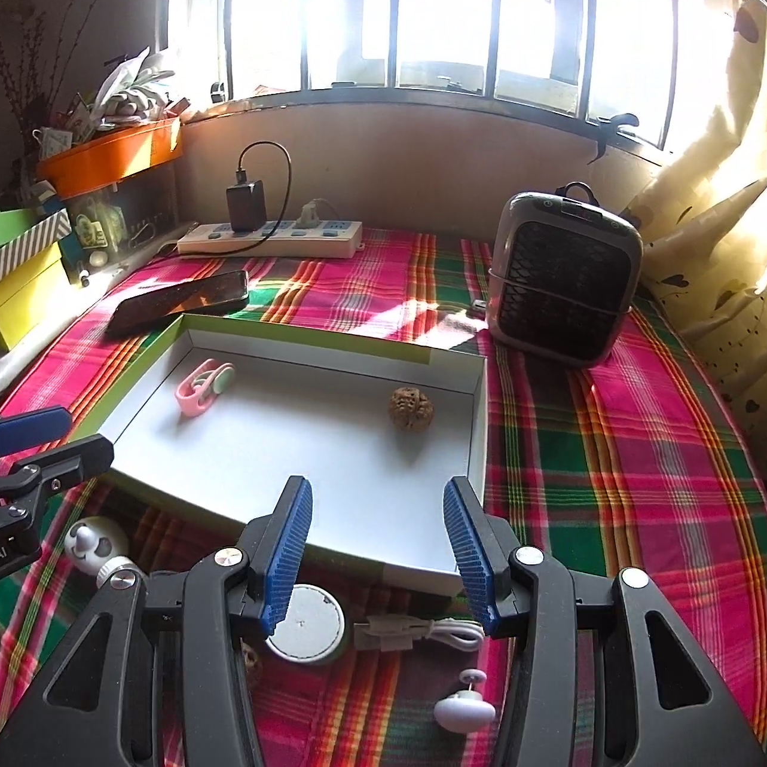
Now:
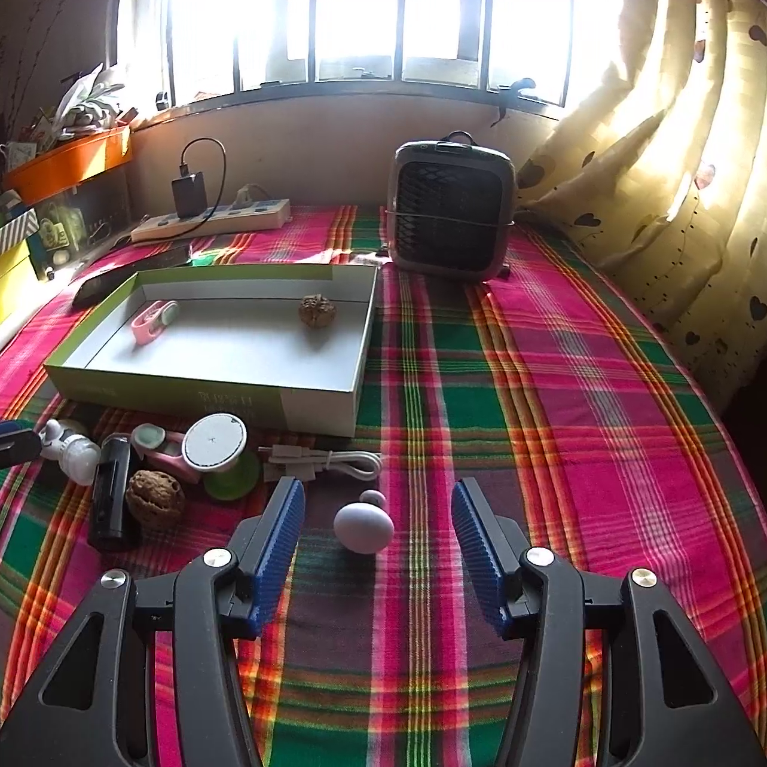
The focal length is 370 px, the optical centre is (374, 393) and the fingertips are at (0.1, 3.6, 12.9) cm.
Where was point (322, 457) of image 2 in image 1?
[422, 627]
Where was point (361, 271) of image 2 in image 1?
[463, 358]
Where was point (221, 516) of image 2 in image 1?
[303, 679]
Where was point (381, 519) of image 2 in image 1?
[488, 714]
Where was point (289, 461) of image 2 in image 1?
[386, 634]
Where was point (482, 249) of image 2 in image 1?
[595, 337]
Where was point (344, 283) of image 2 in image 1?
[442, 371]
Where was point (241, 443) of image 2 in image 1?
[338, 634]
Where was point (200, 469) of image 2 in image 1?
[289, 659]
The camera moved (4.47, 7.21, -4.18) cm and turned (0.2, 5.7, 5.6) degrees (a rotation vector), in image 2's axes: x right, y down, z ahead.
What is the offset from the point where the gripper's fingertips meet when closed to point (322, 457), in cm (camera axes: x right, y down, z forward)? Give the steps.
Same point in image 1: (422, 627)
Lens distortion: too large to triangulate
Depth ≈ 18.4 cm
Right of the camera = (x - centre x) × depth / focal length = (322 - 374) × 18.4 / 370 = -2.6 cm
Down from the camera = (y - centre y) × depth / focal length = (457 - 393) × 18.4 / 370 = 3.2 cm
From the fingertips = (right, down, depth) - fingertips = (-2.6, 3.2, 18.4) - (0.1, 3.6, 12.9) = (-2.7, -0.4, 5.5) cm
Between the fingers? no
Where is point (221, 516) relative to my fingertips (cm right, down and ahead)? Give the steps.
Same point in image 1: (303, 679)
Lens distortion: too large to triangulate
Depth ≈ 16.6 cm
Right of the camera ≈ -7.7 cm
Down from the camera ≈ 6.1 cm
From the fingertips = (right, down, depth) - fingertips = (-7.7, 6.1, 16.6) - (0.1, 3.6, 12.9) = (-7.8, 2.5, 3.7) cm
Between the fingers? no
